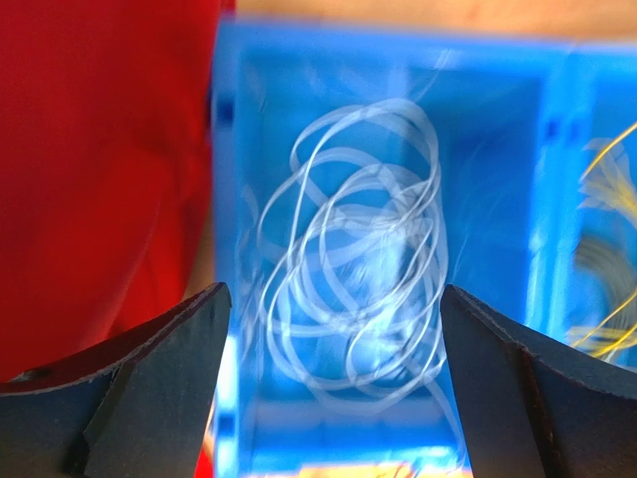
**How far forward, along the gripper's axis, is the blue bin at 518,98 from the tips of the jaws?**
roughly 0.108 meters

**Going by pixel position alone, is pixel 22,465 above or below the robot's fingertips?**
below

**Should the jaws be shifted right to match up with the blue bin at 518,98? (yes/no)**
yes

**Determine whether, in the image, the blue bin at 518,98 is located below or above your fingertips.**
above

